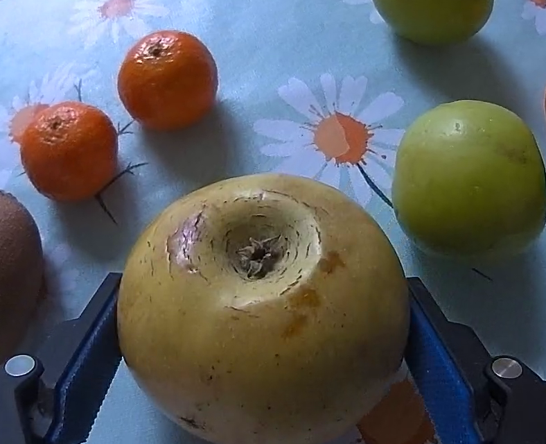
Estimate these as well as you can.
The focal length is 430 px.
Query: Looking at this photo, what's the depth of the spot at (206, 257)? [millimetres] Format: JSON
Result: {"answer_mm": 81}
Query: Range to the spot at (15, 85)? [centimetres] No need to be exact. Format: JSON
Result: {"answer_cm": 17}
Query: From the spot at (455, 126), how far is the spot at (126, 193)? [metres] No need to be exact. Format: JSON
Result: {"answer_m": 0.11}
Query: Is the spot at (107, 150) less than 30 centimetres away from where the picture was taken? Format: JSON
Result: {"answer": true}
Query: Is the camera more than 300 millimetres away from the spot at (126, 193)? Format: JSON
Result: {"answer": false}
